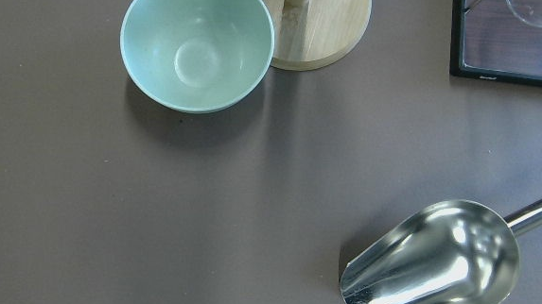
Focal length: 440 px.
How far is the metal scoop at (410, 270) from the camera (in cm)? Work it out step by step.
Actual span ≈ 15.2 cm
Endpoints: (340, 289), (517, 243)
Span in the image = √((517 − 340)² + (289 − 243)²) = 183 px
Depth = focal length × actual span / span in the image = 440 × 15.2 / 183 = 36.5 cm
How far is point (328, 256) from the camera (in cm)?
40.5
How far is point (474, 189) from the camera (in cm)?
41.8
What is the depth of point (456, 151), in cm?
42.5
